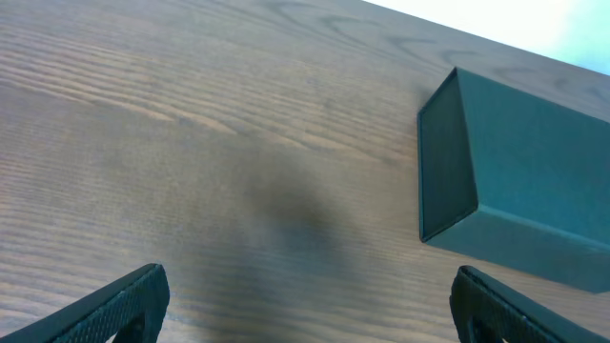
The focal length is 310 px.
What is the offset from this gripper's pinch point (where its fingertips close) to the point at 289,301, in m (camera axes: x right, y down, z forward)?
(-0.013, 0.070, 0.150)

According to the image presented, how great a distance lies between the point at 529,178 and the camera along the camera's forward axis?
272mm

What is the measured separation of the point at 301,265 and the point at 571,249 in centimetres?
23.1

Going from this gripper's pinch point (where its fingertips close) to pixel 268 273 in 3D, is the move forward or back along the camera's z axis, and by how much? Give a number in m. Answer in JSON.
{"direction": "forward", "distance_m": 0.157}

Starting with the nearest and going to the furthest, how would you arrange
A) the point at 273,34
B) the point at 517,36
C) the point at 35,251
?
the point at 35,251 < the point at 273,34 < the point at 517,36

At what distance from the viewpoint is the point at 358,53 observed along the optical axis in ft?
1.476

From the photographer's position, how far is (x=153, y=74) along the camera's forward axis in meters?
0.331

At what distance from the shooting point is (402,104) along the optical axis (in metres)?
0.414

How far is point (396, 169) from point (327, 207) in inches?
4.01

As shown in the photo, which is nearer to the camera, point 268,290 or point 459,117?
point 268,290

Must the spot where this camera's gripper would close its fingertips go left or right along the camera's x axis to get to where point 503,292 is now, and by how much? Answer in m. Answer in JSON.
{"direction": "right", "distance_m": 0.048}

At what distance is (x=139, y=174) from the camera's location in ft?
0.880

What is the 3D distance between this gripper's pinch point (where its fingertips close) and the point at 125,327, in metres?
0.049

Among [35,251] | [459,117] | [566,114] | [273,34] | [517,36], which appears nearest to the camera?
[35,251]

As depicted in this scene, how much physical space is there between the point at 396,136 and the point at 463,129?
9.5 cm

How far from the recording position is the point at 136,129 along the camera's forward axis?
29.1cm

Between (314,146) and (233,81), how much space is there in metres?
0.121

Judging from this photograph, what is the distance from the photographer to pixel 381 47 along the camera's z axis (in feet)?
1.564

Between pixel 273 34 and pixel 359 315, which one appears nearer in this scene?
pixel 359 315

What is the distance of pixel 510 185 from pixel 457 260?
0.092 metres

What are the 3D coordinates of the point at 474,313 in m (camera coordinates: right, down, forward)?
(0.045, 0.038, 0.083)

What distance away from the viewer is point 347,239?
287 millimetres

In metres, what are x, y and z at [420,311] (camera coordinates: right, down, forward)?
(0.099, 0.122, 0.269)

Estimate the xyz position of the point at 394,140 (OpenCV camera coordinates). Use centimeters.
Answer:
(10.5, -3.7, 37.3)

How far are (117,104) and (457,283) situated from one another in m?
0.325

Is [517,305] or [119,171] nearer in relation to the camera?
[517,305]

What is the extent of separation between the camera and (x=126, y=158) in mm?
273
